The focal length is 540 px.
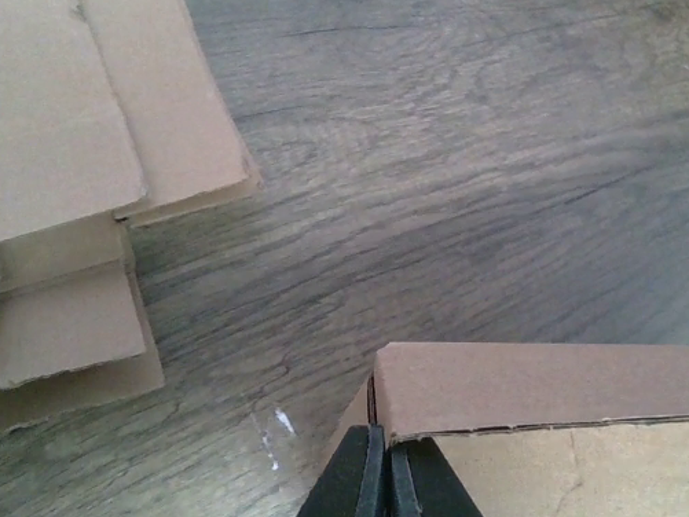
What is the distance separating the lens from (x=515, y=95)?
31.2cm

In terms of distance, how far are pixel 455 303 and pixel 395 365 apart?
0.541 ft

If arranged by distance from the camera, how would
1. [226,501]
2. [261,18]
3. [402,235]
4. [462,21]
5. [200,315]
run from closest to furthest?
1. [226,501]
2. [200,315]
3. [402,235]
4. [261,18]
5. [462,21]

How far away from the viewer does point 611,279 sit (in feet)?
0.916

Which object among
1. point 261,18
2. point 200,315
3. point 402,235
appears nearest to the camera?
point 200,315

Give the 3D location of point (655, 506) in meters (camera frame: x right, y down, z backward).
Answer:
(0.060, 0.048, -0.099)

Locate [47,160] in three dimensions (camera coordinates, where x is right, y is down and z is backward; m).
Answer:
(-0.119, -0.039, -0.223)

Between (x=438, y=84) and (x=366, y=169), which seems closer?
(x=366, y=169)

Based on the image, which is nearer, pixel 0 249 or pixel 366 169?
pixel 0 249

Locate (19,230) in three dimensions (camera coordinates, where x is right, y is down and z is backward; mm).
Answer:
(-116, -10, -200)

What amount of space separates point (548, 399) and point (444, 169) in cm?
20.5

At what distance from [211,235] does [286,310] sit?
1.85 inches

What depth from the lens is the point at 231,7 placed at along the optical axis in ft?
0.954

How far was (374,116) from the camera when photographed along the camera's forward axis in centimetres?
28.5

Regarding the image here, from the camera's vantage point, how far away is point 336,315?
24.1 cm

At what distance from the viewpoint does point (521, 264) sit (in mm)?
271

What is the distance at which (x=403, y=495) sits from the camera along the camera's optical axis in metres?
0.067

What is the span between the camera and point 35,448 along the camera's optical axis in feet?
0.657

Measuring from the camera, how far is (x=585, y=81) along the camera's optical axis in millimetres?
329

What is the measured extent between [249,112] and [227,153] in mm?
46

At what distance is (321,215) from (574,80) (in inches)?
7.58

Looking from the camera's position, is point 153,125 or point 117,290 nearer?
point 117,290

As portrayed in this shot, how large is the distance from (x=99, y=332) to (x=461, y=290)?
157 mm
